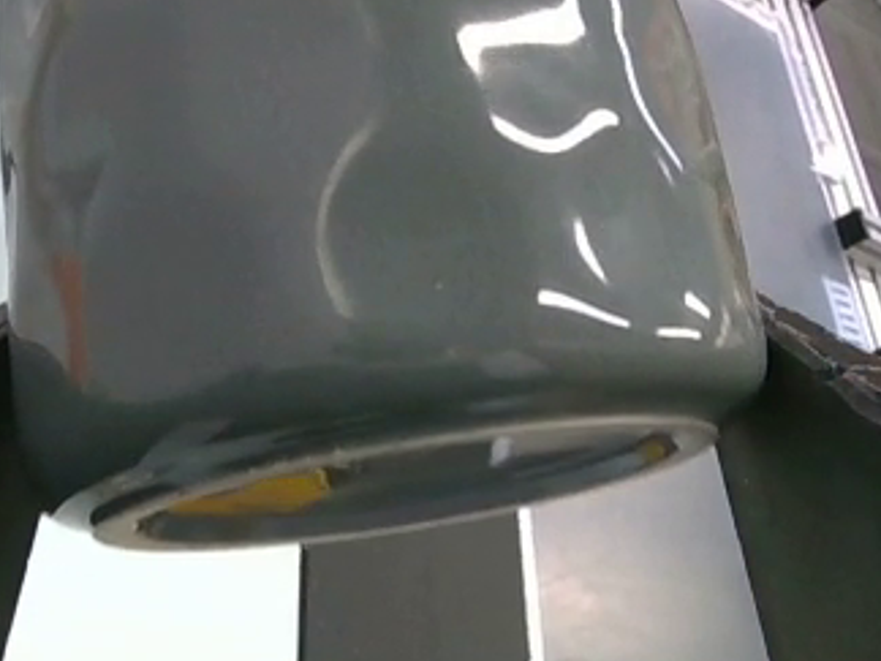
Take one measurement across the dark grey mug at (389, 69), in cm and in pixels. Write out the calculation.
True span ≈ 7.4 cm
Endpoints: (2, 156), (676, 6)
Span in the image = sqrt((676 - 2)^2 + (156 - 6)^2) = 690 px
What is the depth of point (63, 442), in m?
0.098
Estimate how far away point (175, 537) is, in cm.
12.5
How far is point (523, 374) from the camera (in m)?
0.090
